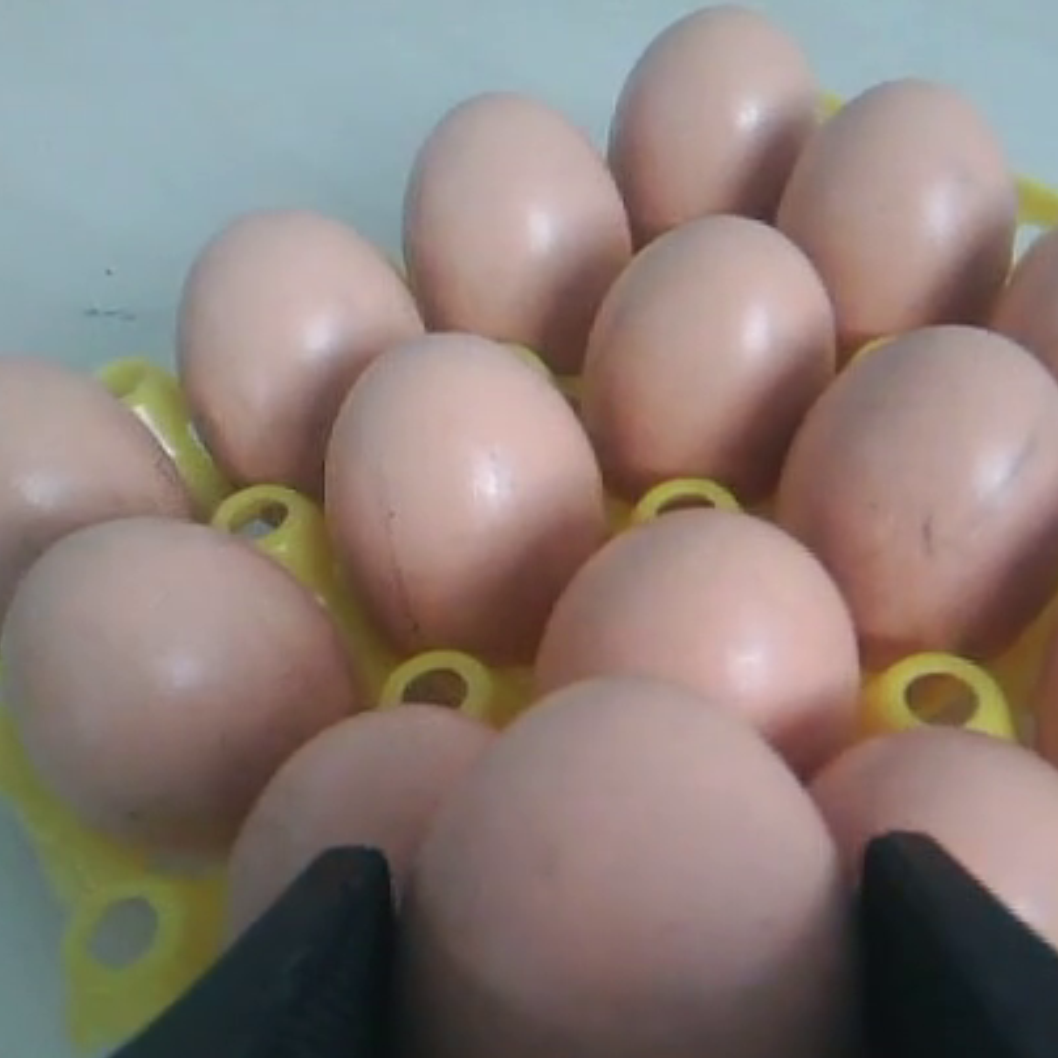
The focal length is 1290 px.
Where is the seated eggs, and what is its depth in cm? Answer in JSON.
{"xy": [467, 485], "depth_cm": 17.9}
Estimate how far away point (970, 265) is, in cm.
22.1
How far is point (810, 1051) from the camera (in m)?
0.098
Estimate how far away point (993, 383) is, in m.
0.172
